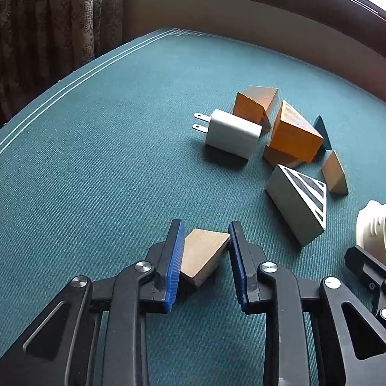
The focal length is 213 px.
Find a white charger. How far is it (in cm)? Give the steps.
Pixel: (232, 137)
Edge pixels: (218, 149), (231, 114)
Size in pixels = sqrt((231 - 218)^2 + (149 - 114)^2) = 37 px
Actual size: about 3.2 cm
Depth = focal length * actual size / size in pixels = 213 * 3.2 / 37 = 18.4 cm
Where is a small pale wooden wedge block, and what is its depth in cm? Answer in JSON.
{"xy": [204, 257], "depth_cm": 10.6}
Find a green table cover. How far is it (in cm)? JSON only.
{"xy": [83, 161], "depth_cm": 15.9}
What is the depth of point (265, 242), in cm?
13.7
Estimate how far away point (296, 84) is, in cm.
32.7
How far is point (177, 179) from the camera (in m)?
0.16
